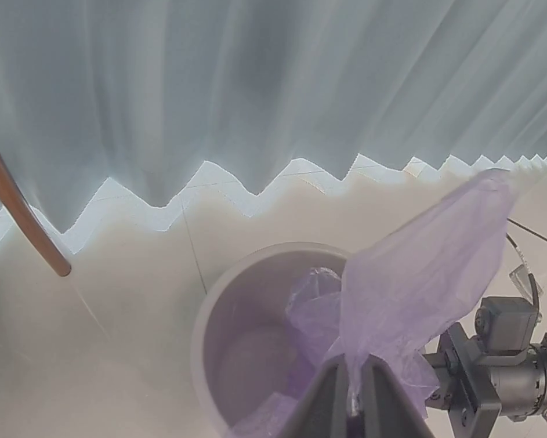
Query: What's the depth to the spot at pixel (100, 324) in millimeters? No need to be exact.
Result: roughly 449 millimeters
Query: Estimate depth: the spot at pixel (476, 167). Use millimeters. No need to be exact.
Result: roughly 971 millimeters
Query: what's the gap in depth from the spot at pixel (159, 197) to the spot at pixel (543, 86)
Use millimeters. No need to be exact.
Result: roughly 103 millimeters
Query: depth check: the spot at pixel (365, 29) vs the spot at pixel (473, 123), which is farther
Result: the spot at pixel (473, 123)
